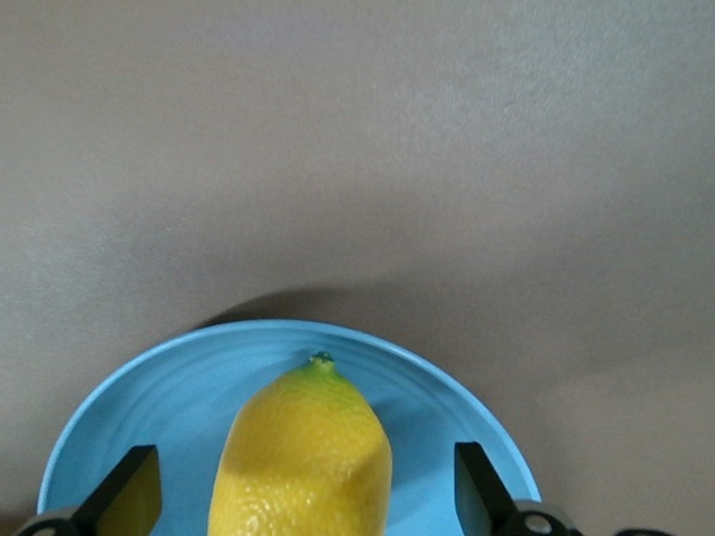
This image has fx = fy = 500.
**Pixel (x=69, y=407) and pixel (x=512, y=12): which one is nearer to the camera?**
pixel (x=512, y=12)

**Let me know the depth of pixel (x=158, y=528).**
217mm

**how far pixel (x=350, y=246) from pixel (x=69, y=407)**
148mm

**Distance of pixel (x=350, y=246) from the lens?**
200mm

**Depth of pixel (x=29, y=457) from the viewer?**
227mm

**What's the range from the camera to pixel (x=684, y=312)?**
199mm

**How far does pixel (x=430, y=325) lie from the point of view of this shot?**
205mm

